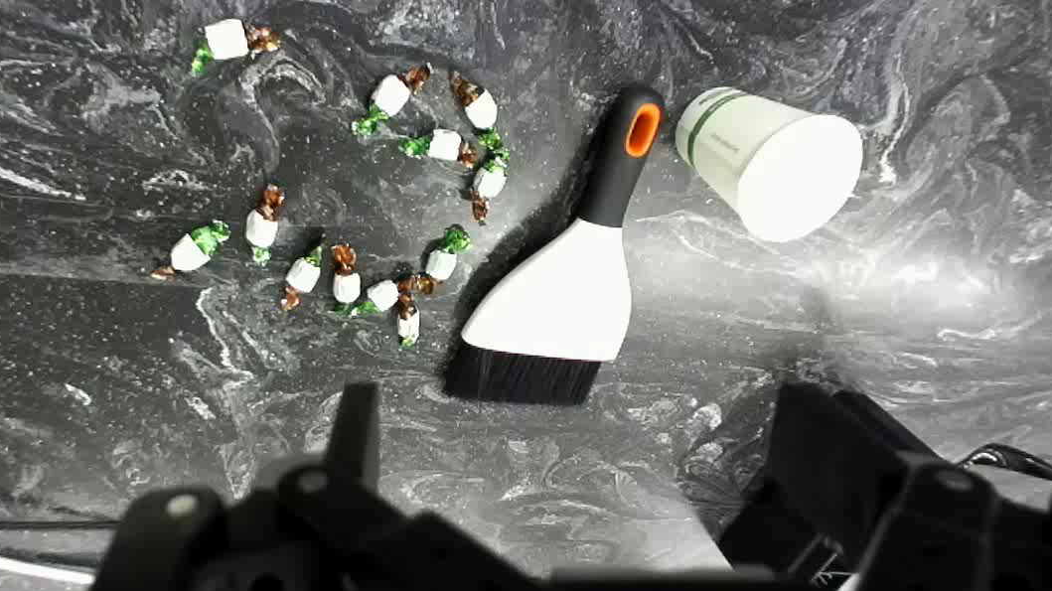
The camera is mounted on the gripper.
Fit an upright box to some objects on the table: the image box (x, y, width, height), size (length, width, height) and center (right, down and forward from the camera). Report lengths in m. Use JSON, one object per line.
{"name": "white paper cup", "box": [676, 87, 187, 154], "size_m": [0.087, 0.074, 0.116], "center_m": [0.159, -0.104, 0.544]}
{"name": "wrapped candy", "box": [449, 72, 49, 58], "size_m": [0.037, 0.019, 0.016], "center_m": [-0.037, -0.133, 0.501]}
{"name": "wrapped candy", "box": [151, 220, 79, 60], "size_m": [0.061, 0.019, 0.015], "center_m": [-0.232, -0.032, 0.485]}
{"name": "wrapped candy", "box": [245, 184, 40, 81], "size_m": [0.058, 0.020, 0.015], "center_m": [-0.184, -0.049, 0.494]}
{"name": "wrapped candy", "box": [471, 148, 38, 76], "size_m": [0.052, 0.020, 0.015], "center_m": [-0.031, -0.083, 0.539]}
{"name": "wrapped candy", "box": [331, 244, 30, 65], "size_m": [0.039, 0.019, 0.015], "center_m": [-0.136, -0.016, 0.538]}
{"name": "wrapped candy", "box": [426, 224, 45, 57], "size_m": [0.041, 0.019, 0.015], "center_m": [-0.061, -0.034, 0.559]}
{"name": "white hand brush", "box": [445, 84, 218, 320], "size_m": [0.280, 0.130, 0.033], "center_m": [0.035, -0.027, 0.594]}

